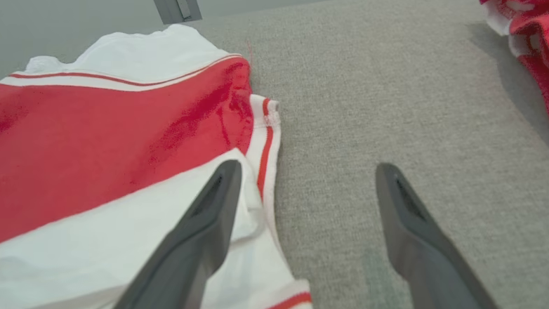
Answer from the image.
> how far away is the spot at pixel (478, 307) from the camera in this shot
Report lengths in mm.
60 millimetres
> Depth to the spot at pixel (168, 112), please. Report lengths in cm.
20 centimetres
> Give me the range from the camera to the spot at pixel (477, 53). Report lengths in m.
0.21 metres
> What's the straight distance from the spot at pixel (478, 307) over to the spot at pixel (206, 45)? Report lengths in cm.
24 centimetres
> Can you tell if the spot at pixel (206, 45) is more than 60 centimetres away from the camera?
nope
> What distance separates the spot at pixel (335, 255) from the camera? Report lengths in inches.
5 inches
